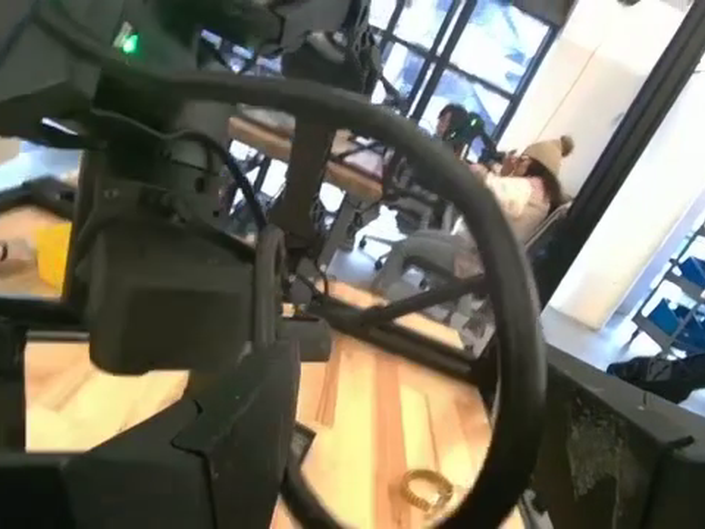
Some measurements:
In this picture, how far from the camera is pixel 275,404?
From the lens, pixel 275,404 is about 8.3 cm away.

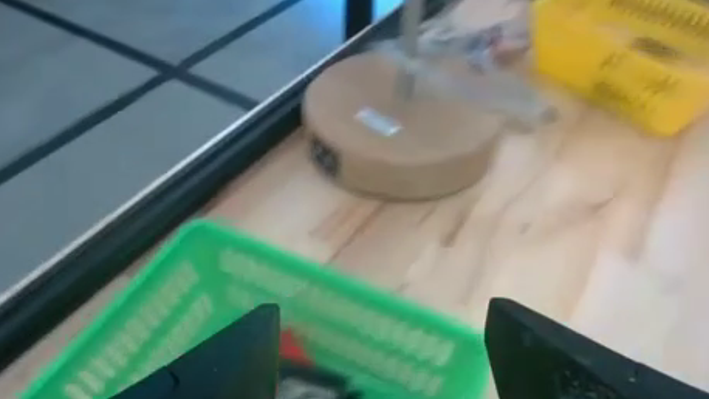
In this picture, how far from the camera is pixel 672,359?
From the lens, pixel 672,359 is about 25.1 cm away.

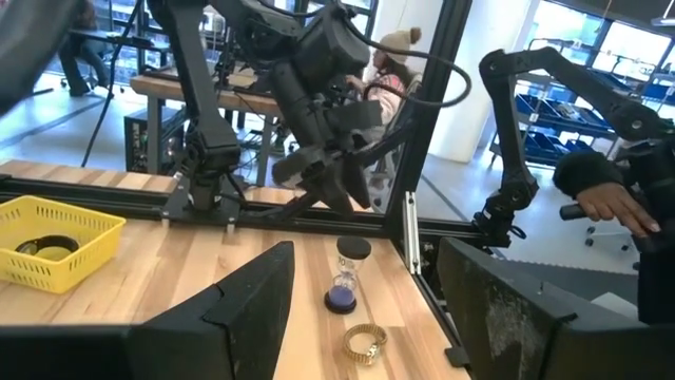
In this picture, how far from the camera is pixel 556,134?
From the lens, pixel 556,134 is about 434.6 cm away.

